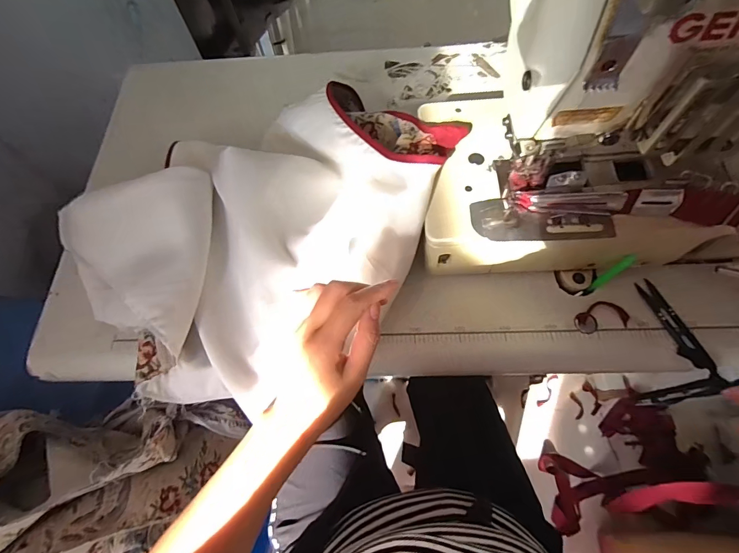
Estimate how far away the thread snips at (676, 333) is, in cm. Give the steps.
Endpoints: (639, 284), (711, 376)
Physical size ~ 13.0 cm
Apparent size = sqrt((711 - 639)**2 + (376 - 284)**2) = 117 px
Focal length ~ 370 px
Depth = focal length * physical size / apparent size = 370 * 13.0 / 117 = 41.1 cm
